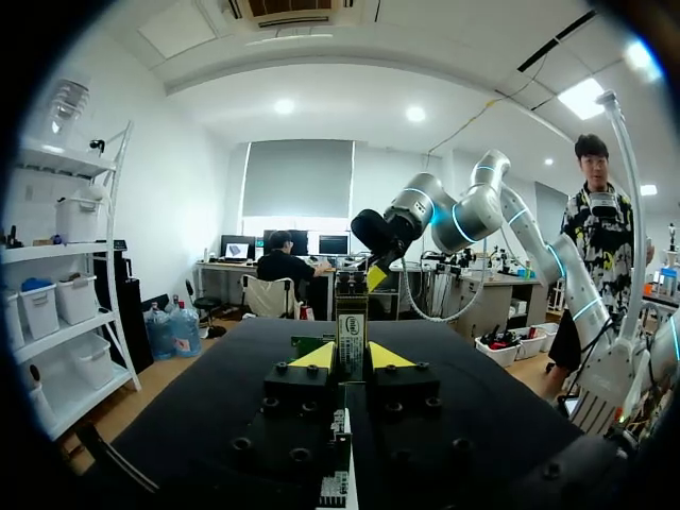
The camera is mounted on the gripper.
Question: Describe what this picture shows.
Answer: A wide-angle view of a bright lab or workshop shows a gripper with yellow tips over a black table, a silver robot arm, white shelves with bins, one person seated at computers and another standing on the right.

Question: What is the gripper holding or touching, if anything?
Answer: It is holding a slim, upright part with a silver label between its yellow-tipped jaws.

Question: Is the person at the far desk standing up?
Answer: No, they are sitting.

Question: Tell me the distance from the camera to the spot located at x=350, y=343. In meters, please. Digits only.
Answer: 0.1

